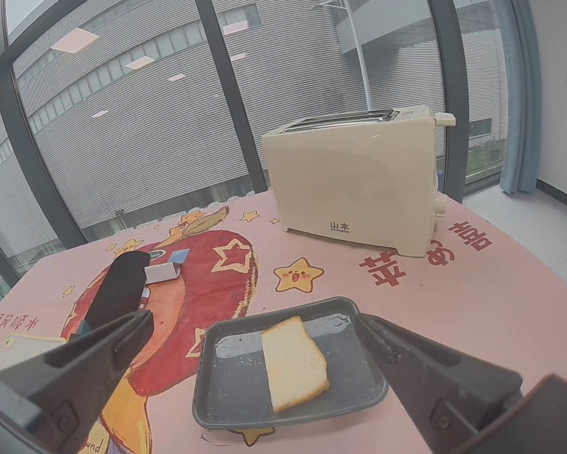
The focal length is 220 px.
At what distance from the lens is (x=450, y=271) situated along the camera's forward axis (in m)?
0.22

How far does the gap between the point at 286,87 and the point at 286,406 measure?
118.5 centimetres

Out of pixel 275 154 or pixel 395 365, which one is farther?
pixel 275 154

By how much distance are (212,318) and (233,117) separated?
96.6 cm

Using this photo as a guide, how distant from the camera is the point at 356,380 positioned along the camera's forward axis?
156mm

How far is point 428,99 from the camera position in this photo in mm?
1103

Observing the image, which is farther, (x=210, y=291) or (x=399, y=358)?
(x=210, y=291)

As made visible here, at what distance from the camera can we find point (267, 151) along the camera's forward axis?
29.8 cm

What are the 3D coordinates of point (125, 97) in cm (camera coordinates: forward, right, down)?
(87.5, -86.2, -71.8)

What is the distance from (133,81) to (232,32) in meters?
0.60

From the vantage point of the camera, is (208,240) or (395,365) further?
(208,240)

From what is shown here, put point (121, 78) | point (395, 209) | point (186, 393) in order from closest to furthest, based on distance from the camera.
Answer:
point (186, 393)
point (395, 209)
point (121, 78)

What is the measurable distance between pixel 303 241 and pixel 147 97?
119.4 cm

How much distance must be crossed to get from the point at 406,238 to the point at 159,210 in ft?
4.52

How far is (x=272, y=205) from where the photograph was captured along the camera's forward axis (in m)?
0.46

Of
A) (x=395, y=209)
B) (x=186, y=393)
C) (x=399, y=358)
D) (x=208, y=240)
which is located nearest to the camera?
(x=399, y=358)

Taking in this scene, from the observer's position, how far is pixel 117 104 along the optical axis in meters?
0.88

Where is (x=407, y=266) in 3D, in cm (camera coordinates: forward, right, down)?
(24.8, 15.1, 4.9)

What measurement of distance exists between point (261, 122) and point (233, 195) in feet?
1.51

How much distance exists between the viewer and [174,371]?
0.616ft

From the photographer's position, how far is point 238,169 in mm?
1200

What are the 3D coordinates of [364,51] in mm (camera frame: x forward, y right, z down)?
(923, 466, -923)

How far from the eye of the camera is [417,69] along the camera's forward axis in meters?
1.00
